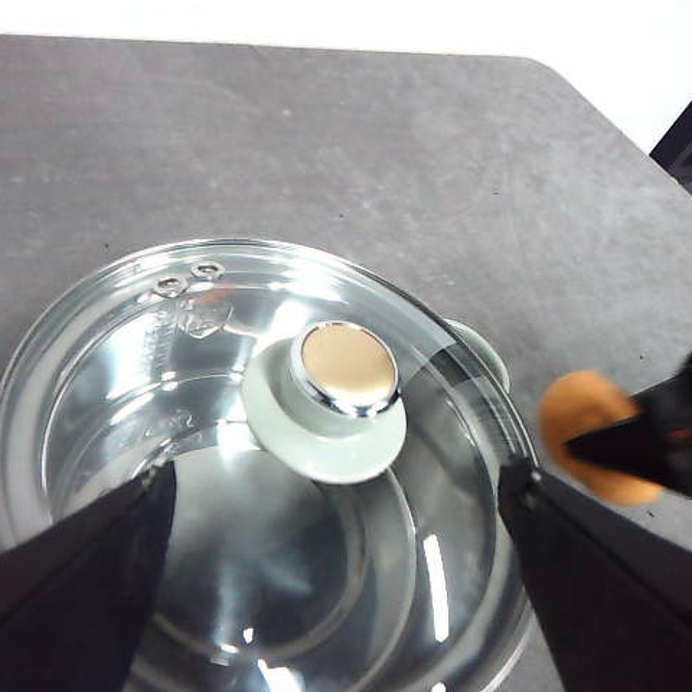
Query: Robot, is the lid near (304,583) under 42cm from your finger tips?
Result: Yes
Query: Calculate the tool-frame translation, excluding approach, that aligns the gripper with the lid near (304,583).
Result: Left 1.9cm, then down 18.3cm
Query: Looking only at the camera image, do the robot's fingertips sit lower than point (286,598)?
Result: No
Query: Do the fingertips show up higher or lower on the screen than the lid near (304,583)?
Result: Higher
